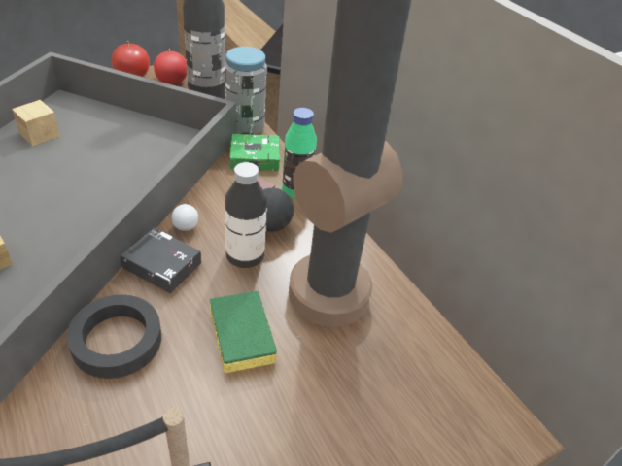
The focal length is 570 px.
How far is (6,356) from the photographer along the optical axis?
61.0 centimetres

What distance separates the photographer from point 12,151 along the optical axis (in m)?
0.958

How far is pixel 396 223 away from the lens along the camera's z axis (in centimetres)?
118.6

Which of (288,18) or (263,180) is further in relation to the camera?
(288,18)

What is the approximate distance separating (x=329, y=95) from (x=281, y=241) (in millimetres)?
332

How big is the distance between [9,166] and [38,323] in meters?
0.401

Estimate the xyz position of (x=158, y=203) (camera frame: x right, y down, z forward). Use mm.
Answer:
(-227, -44, 839)

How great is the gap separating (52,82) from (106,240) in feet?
1.748

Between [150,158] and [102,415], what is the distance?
486 mm

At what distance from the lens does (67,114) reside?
105.8cm

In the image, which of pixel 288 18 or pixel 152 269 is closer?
pixel 152 269

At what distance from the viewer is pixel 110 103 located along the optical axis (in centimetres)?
109.3

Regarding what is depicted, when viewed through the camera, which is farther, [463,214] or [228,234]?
[463,214]

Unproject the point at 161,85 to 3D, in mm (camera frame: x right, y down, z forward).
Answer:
(-271, -268, 1022)

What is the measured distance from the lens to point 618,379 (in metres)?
0.819

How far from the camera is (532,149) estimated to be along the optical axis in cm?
83.0

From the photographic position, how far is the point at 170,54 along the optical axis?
44.78 inches
